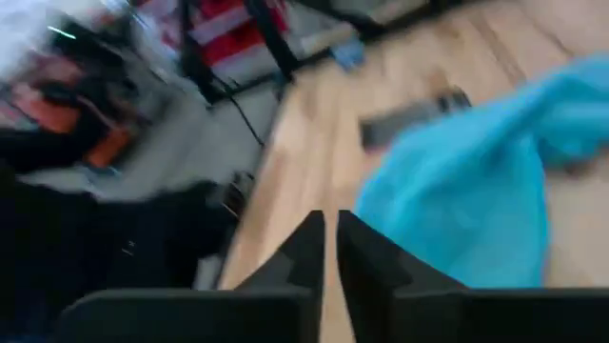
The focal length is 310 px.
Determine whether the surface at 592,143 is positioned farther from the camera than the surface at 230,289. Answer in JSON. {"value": false}
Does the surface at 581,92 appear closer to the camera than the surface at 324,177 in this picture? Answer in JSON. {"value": true}
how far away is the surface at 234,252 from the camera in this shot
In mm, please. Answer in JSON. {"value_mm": 428}
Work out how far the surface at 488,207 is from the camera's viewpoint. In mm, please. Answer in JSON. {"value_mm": 285}
